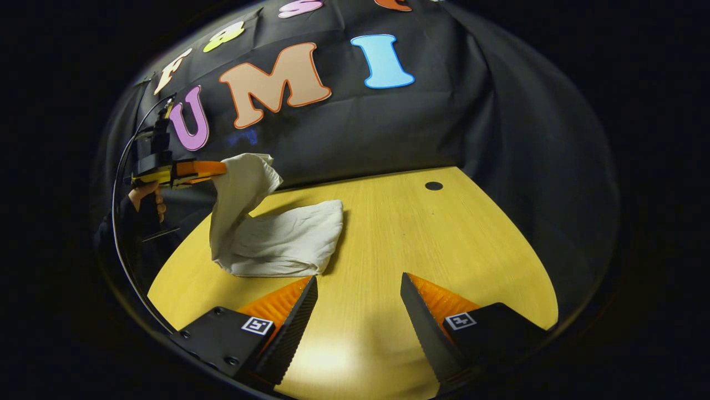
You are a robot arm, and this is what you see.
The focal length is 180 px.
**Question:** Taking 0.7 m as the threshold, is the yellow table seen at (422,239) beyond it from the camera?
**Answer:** Nope

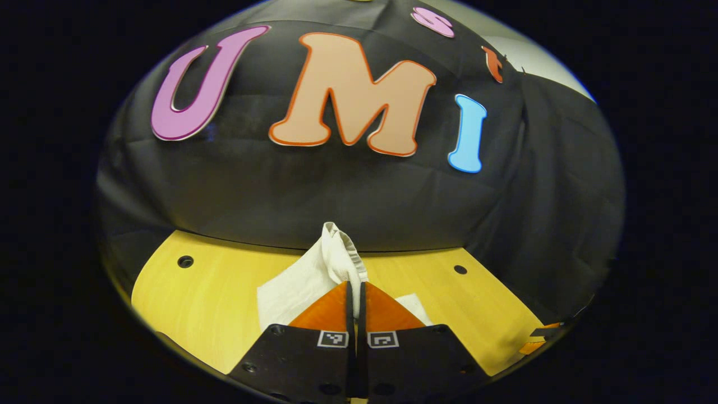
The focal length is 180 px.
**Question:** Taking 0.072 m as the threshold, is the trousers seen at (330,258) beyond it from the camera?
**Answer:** Yep

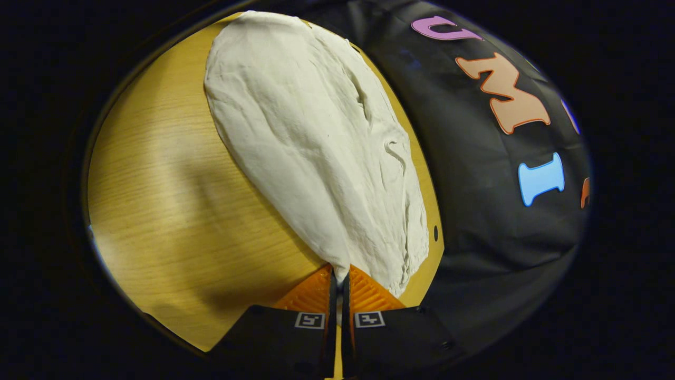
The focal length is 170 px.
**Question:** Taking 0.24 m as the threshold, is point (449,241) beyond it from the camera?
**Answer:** Yep

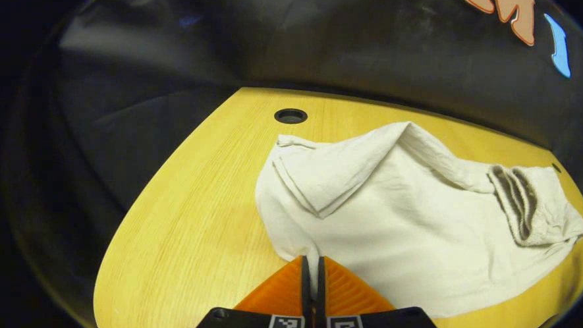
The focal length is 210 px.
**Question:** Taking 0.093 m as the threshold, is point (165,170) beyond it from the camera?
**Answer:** Yep

